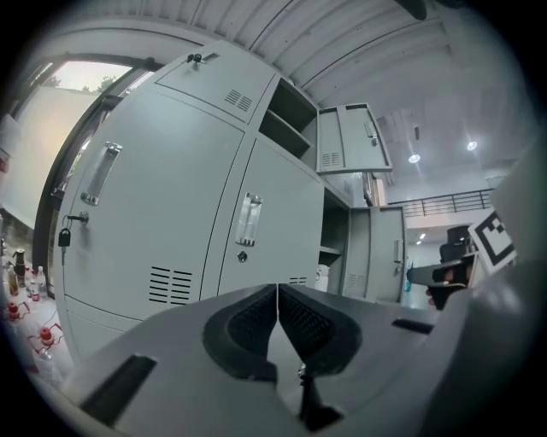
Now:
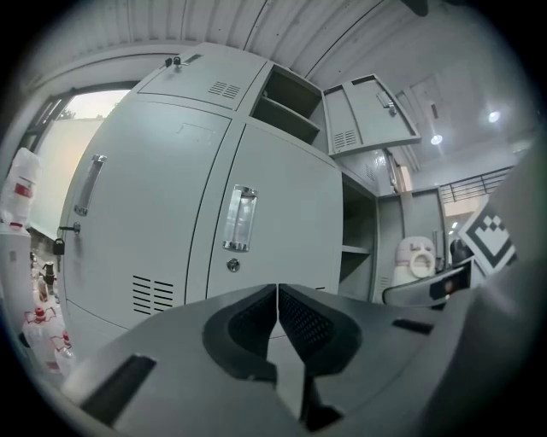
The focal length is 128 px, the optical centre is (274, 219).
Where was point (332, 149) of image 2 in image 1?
[319, 167]
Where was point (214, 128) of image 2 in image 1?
[230, 139]
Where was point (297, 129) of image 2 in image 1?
[291, 142]
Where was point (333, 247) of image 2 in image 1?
[313, 247]
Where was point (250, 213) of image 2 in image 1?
[256, 216]
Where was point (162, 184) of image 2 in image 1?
[185, 185]
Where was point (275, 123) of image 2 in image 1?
[273, 134]
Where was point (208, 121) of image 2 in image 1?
[225, 131]
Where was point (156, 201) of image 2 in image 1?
[179, 199]
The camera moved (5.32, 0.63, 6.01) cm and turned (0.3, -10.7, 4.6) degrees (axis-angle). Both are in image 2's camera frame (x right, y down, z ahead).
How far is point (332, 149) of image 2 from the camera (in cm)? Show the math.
Same point in image 1: (319, 167)
Lens distortion: too large to triangulate
Estimated depth ≈ 34.0 cm
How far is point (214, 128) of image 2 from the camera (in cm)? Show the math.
Same point in image 1: (230, 139)
Lens distortion: too large to triangulate
Estimated depth ≈ 20.5 cm
